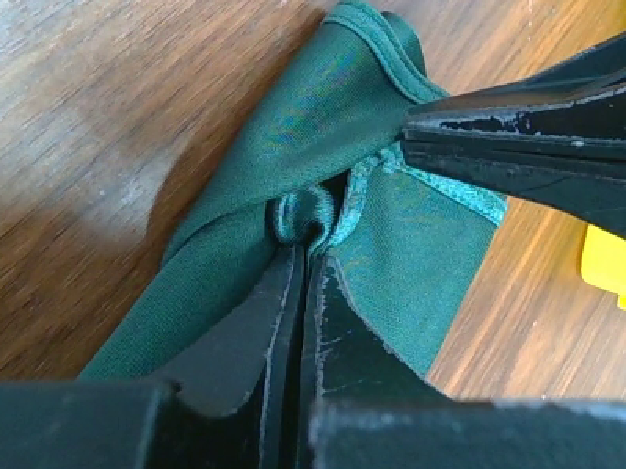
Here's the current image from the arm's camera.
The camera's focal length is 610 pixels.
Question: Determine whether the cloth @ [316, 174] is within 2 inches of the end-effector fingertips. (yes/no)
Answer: Yes.

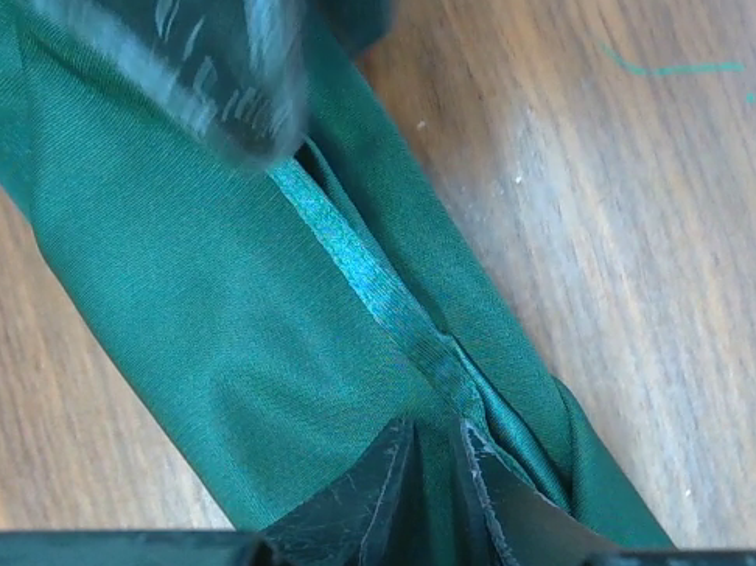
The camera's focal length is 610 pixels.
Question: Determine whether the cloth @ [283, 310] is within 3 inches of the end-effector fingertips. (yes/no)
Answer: Yes.

